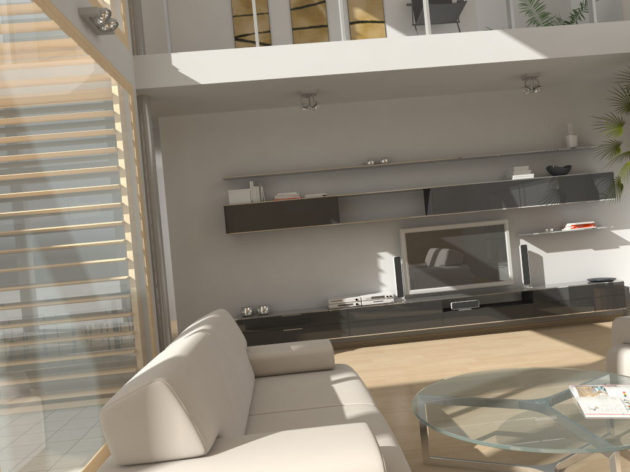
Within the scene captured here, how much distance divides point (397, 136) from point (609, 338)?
2.98 m

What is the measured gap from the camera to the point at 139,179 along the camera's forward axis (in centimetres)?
470

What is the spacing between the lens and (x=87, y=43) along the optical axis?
365cm

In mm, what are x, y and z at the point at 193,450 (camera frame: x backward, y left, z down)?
(-1702, 379, 671)

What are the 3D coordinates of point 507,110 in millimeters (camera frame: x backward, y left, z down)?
(-6189, -2181, -1427)

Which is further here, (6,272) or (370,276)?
(370,276)

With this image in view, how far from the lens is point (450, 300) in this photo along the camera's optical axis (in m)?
6.13

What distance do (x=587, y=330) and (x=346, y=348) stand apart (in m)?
2.54

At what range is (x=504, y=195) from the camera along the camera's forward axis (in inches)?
231

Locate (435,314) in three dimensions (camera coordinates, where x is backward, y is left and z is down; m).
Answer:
(-5.82, -1.29, 0.84)

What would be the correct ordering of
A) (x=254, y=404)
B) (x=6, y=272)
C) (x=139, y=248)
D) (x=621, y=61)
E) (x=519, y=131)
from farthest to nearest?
(x=519, y=131), (x=621, y=61), (x=139, y=248), (x=254, y=404), (x=6, y=272)

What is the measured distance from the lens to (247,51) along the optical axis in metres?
4.93

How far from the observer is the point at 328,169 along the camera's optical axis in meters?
5.86

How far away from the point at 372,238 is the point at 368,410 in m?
3.67

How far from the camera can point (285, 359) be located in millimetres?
3267

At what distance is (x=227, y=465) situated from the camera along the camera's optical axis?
165 centimetres

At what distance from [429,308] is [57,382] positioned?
3.98 m

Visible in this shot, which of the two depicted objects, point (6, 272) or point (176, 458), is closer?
point (176, 458)

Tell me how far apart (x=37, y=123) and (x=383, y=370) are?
3.39 m

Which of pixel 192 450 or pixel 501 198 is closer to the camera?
pixel 192 450

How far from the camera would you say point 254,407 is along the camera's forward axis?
106 inches

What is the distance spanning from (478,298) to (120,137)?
4.13 m

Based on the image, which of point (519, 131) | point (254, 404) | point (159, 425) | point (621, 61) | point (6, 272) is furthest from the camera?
point (519, 131)
